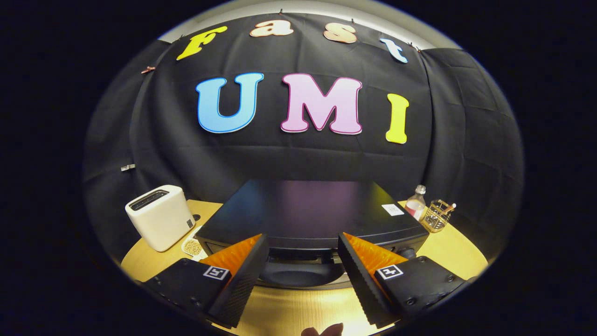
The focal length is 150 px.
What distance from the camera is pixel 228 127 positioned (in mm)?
610

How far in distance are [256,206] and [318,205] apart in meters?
0.106

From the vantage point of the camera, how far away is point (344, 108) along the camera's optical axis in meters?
0.622

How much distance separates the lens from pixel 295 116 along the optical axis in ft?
2.031

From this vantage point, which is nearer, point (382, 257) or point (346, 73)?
point (382, 257)

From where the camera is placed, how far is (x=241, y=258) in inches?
3.55

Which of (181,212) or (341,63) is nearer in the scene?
(181,212)

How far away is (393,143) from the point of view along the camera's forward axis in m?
0.698

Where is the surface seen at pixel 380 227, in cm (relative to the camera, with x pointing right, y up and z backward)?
(11.0, -8.8, -18.5)

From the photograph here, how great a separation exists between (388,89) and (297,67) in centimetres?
49.2

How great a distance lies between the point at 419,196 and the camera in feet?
1.100

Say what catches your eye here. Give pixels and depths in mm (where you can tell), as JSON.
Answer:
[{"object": "white slot toaster", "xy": [160, 221]}, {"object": "gold wire basket", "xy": [437, 216]}, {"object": "dark door handle", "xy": [298, 274]}, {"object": "round pale wooden table", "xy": [298, 310]}, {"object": "black box-shaped toaster oven", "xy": [310, 212], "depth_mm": 235}]

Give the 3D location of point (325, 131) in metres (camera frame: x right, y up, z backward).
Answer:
(0.101, 0.216, -0.652)

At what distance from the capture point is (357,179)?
2.424ft

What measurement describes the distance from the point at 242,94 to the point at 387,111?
28.26 inches

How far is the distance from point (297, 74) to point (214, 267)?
75.9 cm

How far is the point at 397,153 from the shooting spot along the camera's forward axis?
2.353ft

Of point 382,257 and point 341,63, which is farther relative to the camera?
point 341,63
